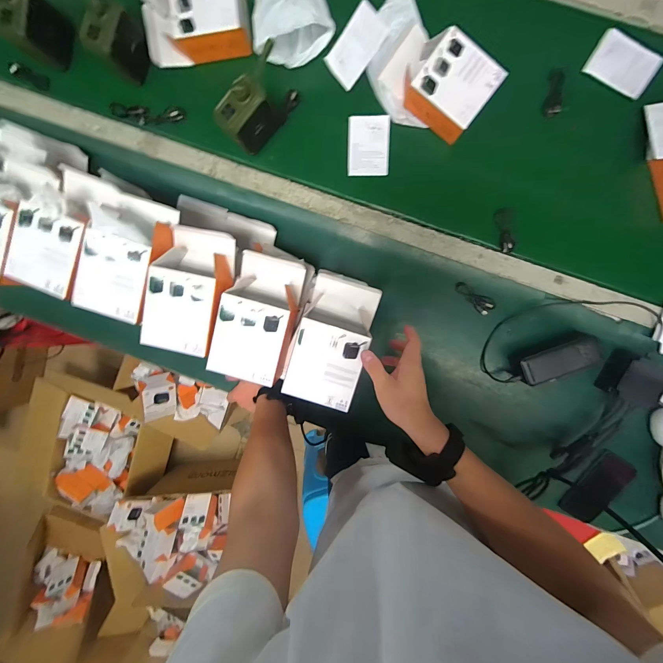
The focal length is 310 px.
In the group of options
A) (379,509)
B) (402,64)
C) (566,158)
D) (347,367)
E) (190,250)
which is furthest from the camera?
(566,158)

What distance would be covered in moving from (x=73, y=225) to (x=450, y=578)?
1.937 ft

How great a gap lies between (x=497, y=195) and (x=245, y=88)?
57.4 cm

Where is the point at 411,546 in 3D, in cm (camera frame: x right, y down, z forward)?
(7.1, 19.3, 27.4)

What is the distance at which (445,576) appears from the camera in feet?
0.797

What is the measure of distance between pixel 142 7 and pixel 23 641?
2.257 metres

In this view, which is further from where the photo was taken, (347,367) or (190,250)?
(190,250)

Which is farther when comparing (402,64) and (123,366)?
(123,366)

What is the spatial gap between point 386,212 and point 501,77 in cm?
25.3

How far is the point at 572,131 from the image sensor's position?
57.6 cm

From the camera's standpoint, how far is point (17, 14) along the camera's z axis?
49.3cm

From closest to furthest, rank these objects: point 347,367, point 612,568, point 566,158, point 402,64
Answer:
point 347,367 < point 402,64 < point 566,158 < point 612,568

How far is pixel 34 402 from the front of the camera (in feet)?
4.323

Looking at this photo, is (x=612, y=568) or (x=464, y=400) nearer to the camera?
(x=464, y=400)

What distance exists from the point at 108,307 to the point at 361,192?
650mm

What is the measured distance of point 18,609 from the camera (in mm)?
1334

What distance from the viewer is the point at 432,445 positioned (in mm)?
363

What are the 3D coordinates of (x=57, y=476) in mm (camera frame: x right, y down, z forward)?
(-1159, 616, 1294)

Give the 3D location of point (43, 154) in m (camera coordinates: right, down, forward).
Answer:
(-0.499, -0.306, 0.530)

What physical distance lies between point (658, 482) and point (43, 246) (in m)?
1.088

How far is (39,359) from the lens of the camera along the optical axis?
1.451 meters

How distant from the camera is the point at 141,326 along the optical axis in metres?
0.432

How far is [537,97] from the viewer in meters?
0.589
